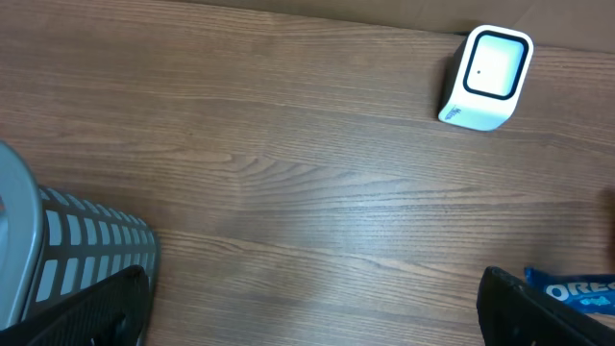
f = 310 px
Centering the tool tip on the blue packet calls for a sideways translation of 31.6 cm to the right.
In the gripper's frame, the blue packet sits relative to its pointing line, up or down, at 20.6 cm down.
